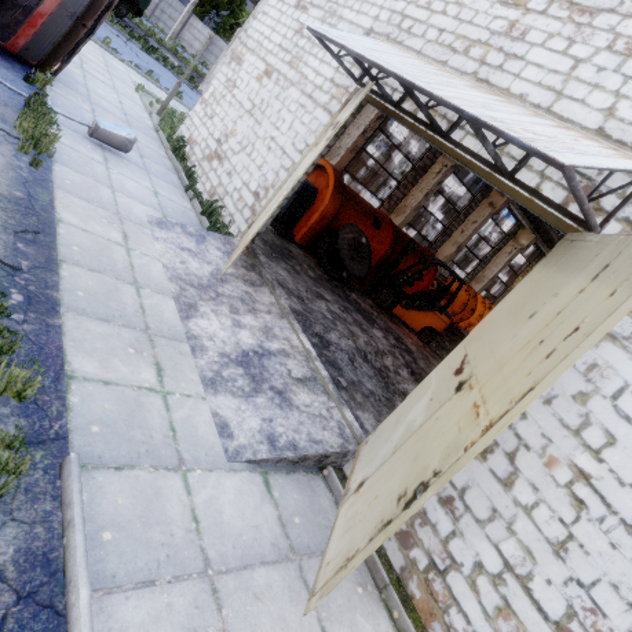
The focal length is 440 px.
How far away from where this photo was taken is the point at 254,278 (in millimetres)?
8608

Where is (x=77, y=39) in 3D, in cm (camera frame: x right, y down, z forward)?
(-545, -645, 1061)

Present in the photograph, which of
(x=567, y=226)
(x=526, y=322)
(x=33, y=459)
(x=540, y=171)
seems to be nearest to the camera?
(x=33, y=459)

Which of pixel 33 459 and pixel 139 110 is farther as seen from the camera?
pixel 139 110

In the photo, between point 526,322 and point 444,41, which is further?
point 444,41

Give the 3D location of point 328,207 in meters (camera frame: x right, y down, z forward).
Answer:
(0.40, -3.07, 12.22)

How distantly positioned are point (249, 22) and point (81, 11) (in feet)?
71.2

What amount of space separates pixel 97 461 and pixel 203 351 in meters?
2.35

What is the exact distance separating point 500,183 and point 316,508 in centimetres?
481

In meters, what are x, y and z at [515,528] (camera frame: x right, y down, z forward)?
(2.11, 2.22, 4.53)

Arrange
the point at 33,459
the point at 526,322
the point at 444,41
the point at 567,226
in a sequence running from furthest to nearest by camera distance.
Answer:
1. the point at 444,41
2. the point at 567,226
3. the point at 526,322
4. the point at 33,459

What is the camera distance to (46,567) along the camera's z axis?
316 cm

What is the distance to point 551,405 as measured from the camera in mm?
4590

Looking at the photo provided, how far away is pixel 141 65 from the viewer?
21235mm

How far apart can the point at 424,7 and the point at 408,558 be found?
9.17 metres

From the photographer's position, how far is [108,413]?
4.43 metres

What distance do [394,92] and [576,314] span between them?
6.23m

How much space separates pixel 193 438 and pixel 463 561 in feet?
10.5

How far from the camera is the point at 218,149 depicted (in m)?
11.9

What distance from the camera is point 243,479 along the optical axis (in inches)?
192

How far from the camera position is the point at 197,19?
1943 inches

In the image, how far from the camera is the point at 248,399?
586cm
